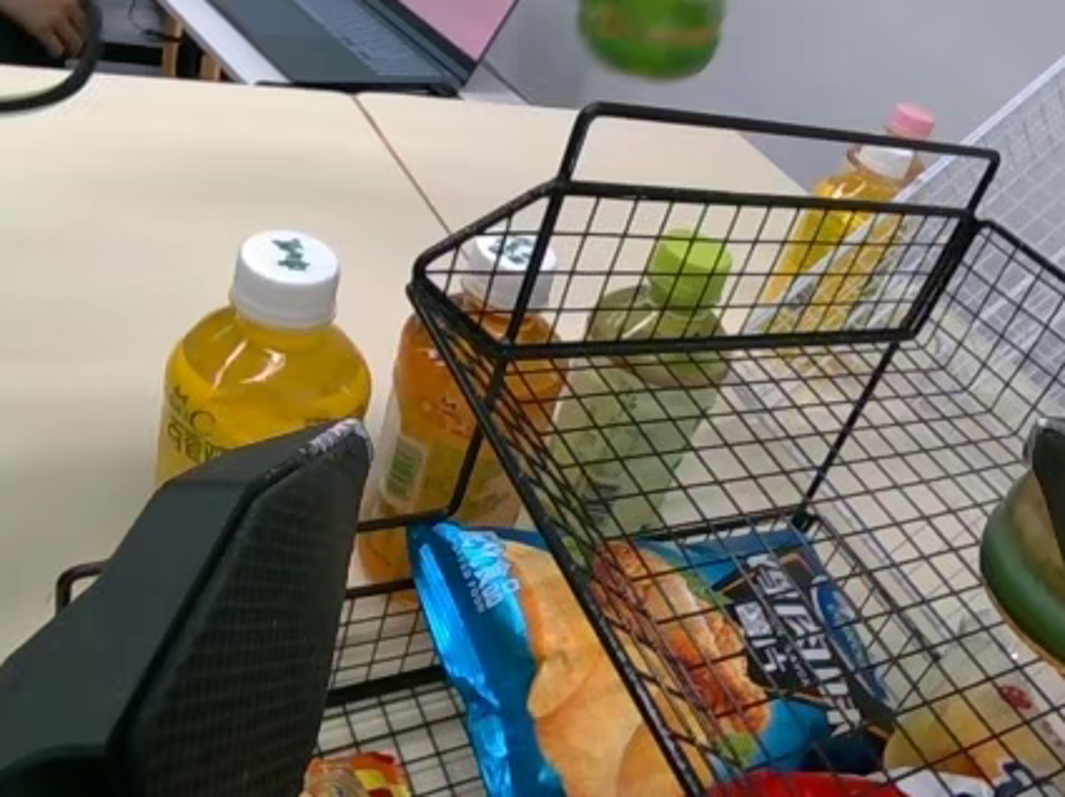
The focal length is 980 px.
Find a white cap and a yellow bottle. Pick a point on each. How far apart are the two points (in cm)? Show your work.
White cap: at (284, 286), depth ≈ 29.6 cm
Yellow bottle: at (266, 367), depth ≈ 30.2 cm
Difference across the image ≈ 2.5 cm
Depth difference = 30.2 - 29.6 = 0.6 cm
Straight-line distance = √(difference across the image² + depth difference²) = √(2.5² + 0.6²) = 2.6 cm
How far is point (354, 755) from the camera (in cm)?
31.9
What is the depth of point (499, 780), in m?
0.269
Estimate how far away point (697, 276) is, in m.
0.387
